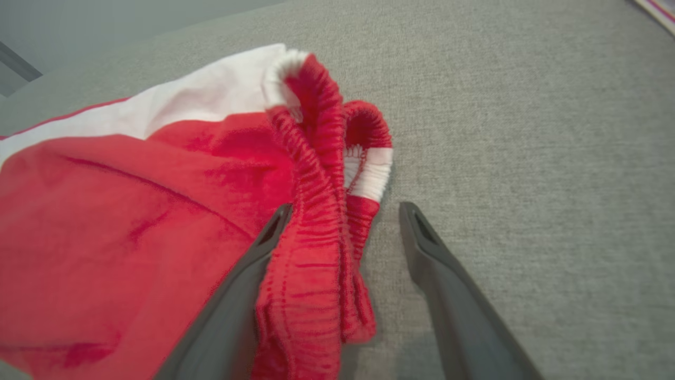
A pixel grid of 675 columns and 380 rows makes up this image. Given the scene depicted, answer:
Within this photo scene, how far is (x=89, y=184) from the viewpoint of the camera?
0.111 metres

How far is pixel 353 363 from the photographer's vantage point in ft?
0.282

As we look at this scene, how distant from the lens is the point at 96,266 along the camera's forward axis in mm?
100

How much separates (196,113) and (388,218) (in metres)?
0.100

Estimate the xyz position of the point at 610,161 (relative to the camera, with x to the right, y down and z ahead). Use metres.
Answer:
(0.107, -0.011, 0.098)

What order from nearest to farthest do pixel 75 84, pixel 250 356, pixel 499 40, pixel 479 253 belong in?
pixel 250 356 → pixel 479 253 → pixel 499 40 → pixel 75 84

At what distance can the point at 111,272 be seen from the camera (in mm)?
99

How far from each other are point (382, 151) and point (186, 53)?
231 mm

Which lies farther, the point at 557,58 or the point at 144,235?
the point at 557,58

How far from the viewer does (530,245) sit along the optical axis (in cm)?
9.1

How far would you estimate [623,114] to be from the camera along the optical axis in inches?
4.17

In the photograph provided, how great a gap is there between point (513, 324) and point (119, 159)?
0.537 feet

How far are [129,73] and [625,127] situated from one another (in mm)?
356

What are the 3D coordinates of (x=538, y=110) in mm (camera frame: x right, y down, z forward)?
(91, -36, 116)

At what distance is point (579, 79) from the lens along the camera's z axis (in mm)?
120

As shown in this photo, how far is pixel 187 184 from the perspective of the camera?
0.103 m

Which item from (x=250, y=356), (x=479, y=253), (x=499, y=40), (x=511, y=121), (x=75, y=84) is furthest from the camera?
(x=75, y=84)

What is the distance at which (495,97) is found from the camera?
124 millimetres

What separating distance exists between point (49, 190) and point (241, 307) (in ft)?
0.409

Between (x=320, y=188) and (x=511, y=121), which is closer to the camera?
(x=320, y=188)

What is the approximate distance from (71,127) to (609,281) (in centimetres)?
26.3

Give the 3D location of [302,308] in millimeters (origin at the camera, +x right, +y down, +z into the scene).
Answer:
(-9, 31, 67)

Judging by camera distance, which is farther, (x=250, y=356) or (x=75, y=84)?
(x=75, y=84)
